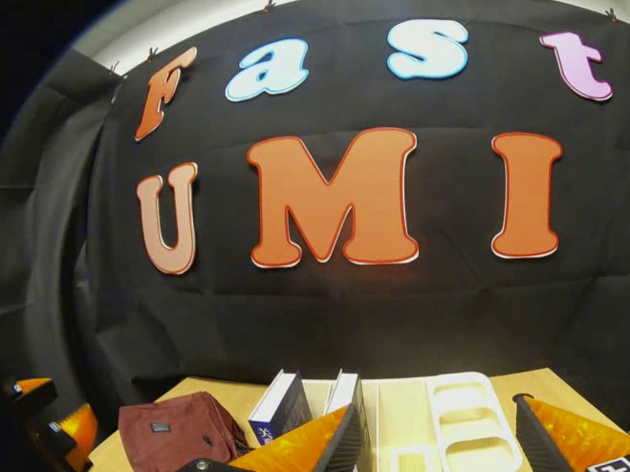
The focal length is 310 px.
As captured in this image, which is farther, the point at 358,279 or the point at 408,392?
the point at 358,279

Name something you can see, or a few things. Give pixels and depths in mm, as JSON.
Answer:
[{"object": "bookshelf", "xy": [470, 445], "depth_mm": 272}]

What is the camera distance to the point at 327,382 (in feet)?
1.519

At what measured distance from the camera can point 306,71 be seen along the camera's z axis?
62.1cm

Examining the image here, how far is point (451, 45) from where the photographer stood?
1.775 ft

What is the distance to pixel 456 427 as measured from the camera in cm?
31.4

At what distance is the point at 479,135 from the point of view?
1.757 feet

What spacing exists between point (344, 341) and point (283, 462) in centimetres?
60.7

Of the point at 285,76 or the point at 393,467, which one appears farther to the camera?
the point at 285,76

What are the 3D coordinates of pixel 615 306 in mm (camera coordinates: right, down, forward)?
(729, 184, 471)

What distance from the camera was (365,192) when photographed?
0.593m

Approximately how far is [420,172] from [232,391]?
30.39 inches

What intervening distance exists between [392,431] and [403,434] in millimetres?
22

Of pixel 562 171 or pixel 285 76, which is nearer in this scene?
pixel 562 171

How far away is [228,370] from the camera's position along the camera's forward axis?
2.523ft

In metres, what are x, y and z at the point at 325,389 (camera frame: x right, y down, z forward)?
(0.000, 0.287, 0.462)

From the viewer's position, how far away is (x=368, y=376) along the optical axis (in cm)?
66.1

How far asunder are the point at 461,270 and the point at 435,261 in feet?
0.199
